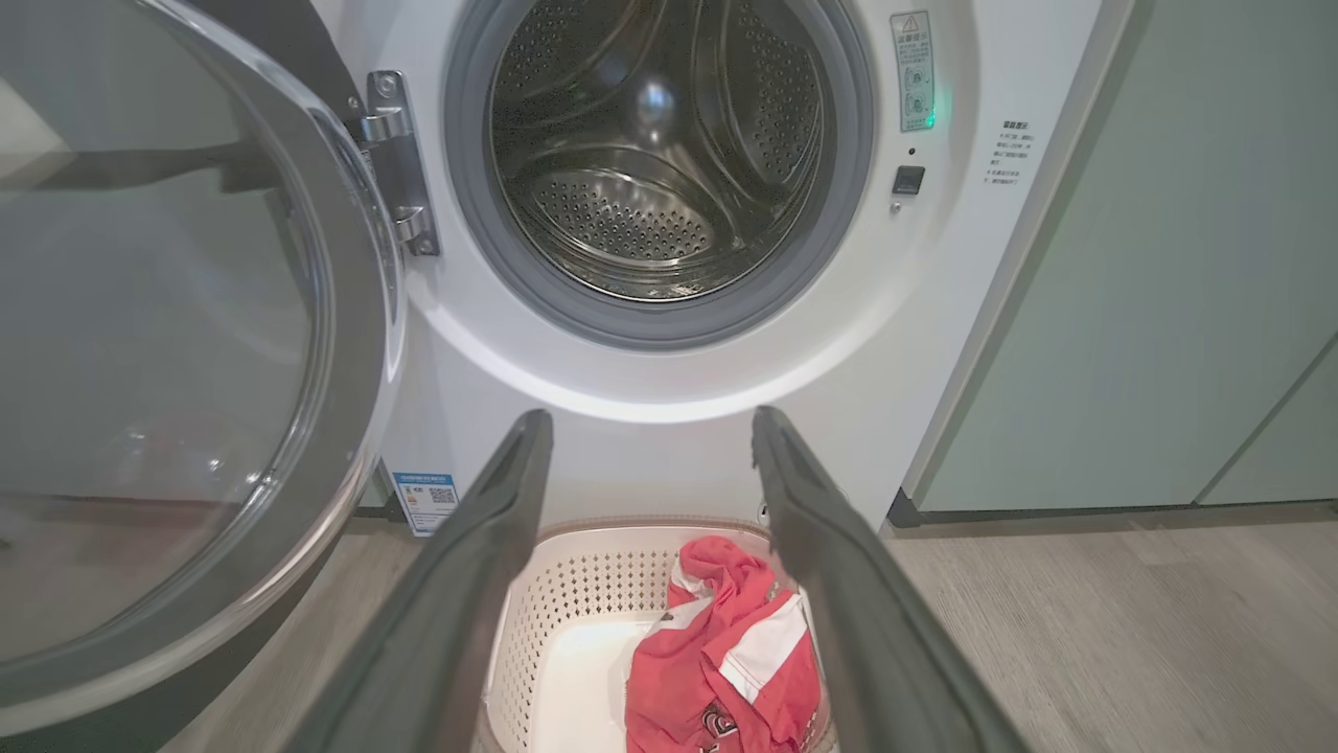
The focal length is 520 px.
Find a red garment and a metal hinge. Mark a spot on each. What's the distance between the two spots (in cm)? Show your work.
Red garment: pixel (722, 683), depth ~ 43.5 cm
Metal hinge: pixel (388, 139), depth ~ 38.3 cm
Gap in the image plane ~ 51.0 cm
Depth gap = 43.5 - 38.3 = 5.2 cm
Total distance = sqrt(gap in the image plane**2 + depth gap**2) = sqrt(51.0**2 + 5.2**2) = 51.3 cm
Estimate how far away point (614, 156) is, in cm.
80.0
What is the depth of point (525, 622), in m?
0.525
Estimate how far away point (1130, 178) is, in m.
0.408
